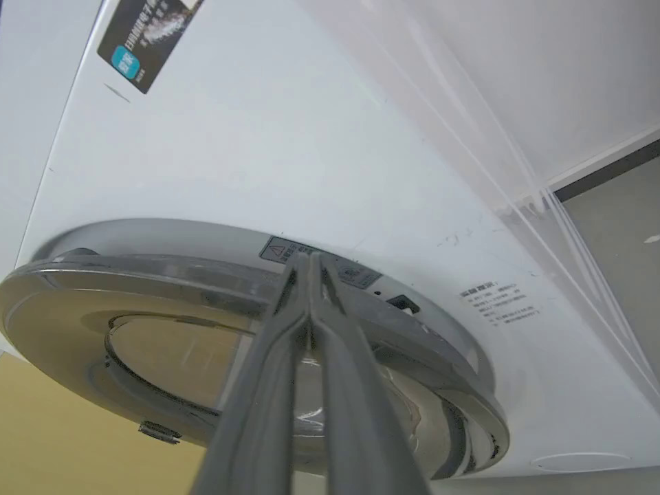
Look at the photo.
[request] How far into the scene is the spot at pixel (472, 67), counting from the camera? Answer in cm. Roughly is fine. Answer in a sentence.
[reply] The z-distance from the camera to the spot at pixel (472, 67) is 59cm.
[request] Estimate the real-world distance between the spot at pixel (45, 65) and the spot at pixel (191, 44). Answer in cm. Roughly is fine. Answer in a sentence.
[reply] The segment joining the spot at pixel (45, 65) and the spot at pixel (191, 44) has a length of 8cm.
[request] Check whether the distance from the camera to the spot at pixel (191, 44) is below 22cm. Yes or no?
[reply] yes
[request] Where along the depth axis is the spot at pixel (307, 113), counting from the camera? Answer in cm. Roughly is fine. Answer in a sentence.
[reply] Relative to the camera, the spot at pixel (307, 113) sits at a depth of 14cm.
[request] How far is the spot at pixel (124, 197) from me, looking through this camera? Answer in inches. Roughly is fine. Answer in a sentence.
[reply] From where the picture was taken, the spot at pixel (124, 197) is about 8in away.
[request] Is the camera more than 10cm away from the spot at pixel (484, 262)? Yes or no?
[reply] yes
